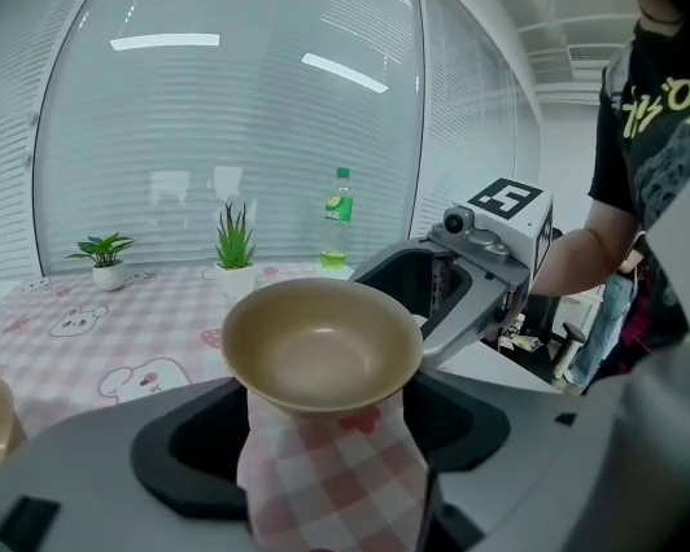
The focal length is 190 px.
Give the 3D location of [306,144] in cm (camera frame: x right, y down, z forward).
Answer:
(-9.0, -33.1, 43.0)

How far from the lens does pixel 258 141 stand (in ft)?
1.217

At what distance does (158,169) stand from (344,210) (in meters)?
0.431

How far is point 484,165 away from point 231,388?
4.287ft

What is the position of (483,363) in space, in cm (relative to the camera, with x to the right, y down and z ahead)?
(17.3, 10.8, 20.9)

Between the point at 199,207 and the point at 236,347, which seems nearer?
the point at 236,347

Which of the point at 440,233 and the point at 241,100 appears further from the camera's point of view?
the point at 241,100

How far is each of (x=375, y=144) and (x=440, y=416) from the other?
64.3 cm

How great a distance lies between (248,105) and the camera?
0.326 meters

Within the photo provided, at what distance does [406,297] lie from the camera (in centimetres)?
20.9

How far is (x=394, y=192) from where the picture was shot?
0.622 m

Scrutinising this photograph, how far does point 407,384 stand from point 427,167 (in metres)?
0.756

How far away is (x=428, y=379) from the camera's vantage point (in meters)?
0.092

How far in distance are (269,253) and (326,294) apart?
39.4cm

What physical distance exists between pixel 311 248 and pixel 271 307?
1.394ft

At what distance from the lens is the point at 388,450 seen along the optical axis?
0.356 ft

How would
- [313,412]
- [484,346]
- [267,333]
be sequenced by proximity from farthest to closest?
[484,346] → [267,333] → [313,412]

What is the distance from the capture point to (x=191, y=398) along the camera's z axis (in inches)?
2.38

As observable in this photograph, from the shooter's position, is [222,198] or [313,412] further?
[222,198]

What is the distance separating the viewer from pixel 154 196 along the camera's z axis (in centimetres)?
29.2

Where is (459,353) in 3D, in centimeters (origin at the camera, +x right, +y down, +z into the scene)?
(14.7, 9.8, 22.6)

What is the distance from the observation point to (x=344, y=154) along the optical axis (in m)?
0.489

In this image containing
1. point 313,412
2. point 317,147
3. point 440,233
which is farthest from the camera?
point 317,147
